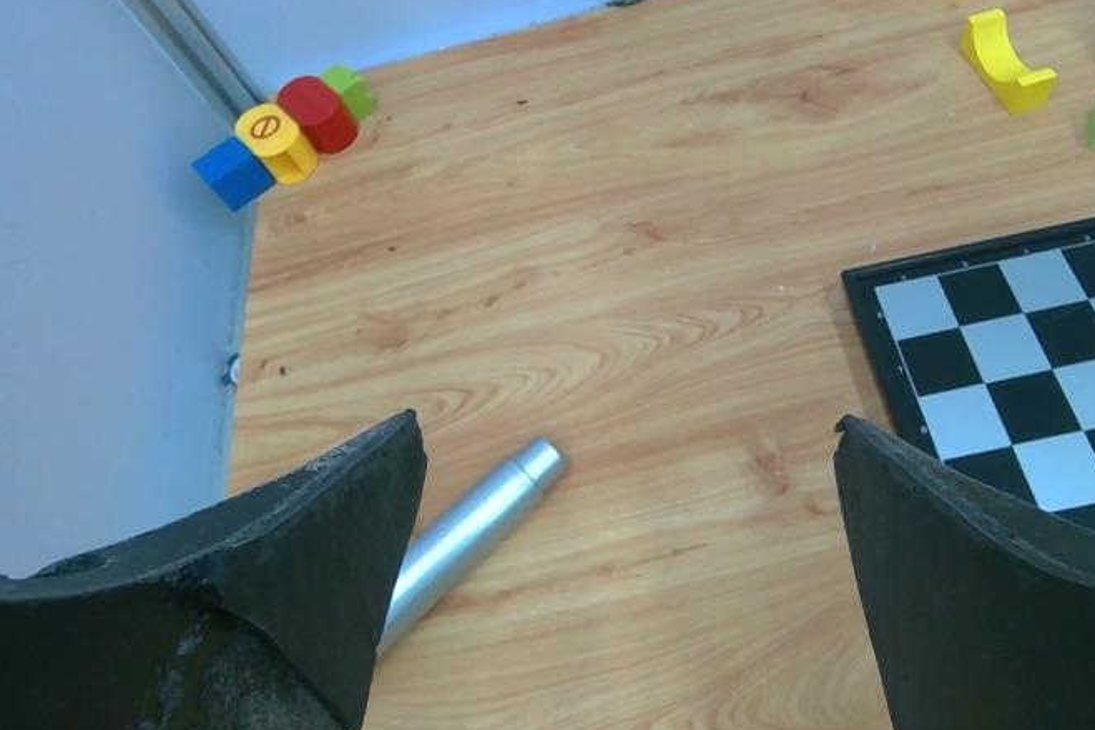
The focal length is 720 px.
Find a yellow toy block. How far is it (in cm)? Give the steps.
Location: (1021, 85)
Opposite edges: (969, 17), (1042, 104)
Size in the image = √((1042 − 969)² + (104 − 17)²) = 114 px
True size ≈ 8.1 cm
Depth = focal length × true size / size in the image = 720 × 8.1 / 114 = 51.2 cm
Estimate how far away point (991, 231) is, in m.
0.443
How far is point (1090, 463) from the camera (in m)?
0.348
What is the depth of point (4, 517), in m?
0.335
